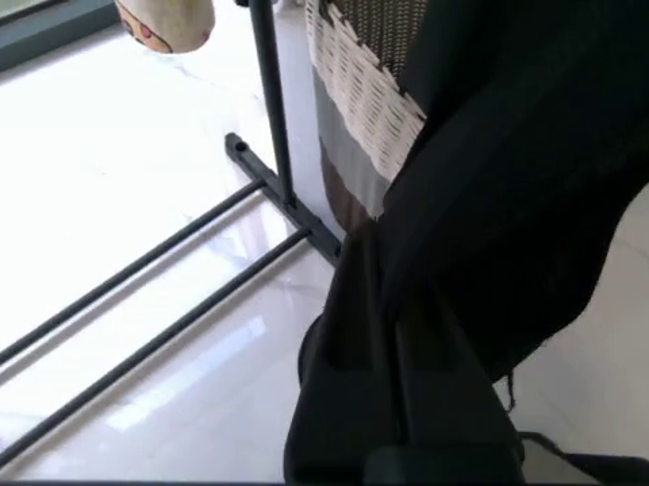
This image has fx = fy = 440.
### i need the depth for the spot at pixel (42, 100)
Use centimetres.
84.9 cm or so.

### The spot at pixel (26, 293) nearer to the lens than the spot at pixel (88, 162)? (yes/no)
Yes.

### Given the spot at pixel (215, 166) and the spot at pixel (69, 304), return the one farther from the camera.
The more distant is the spot at pixel (215, 166).

### Is the spot at pixel (112, 459) in front of the spot at pixel (276, 231), as seen from the camera? (yes/no)
Yes.

### Measure how far the spot at pixel (276, 231) and the spot at pixel (88, 162) are from each other. Use centimetres.
Straight line: 35.7 cm.

